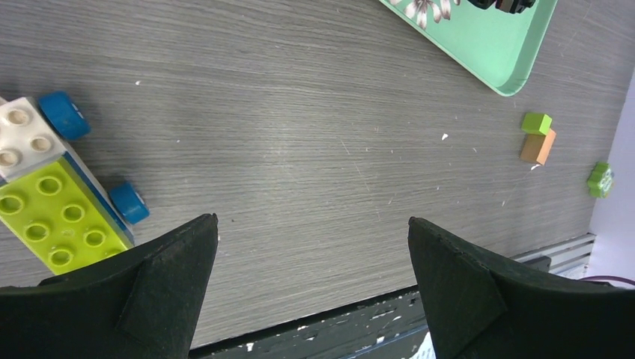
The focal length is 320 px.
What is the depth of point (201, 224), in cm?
12.7
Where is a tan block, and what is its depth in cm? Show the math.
Position in the image: (538, 143)
Edges: (525, 140), (550, 149)
Span in the image = sqrt((550 - 525)^2 + (149 - 140)^2) = 27 px
True span ≈ 3.6 cm
Distance = focal length * true span / span in the image = 320 * 3.6 / 27 = 42.7 cm
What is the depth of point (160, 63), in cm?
21.6
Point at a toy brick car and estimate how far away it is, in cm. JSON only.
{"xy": [69, 221], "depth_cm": 15.1}
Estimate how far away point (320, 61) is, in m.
0.276
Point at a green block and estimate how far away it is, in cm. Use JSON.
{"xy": [536, 123], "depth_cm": 44.2}
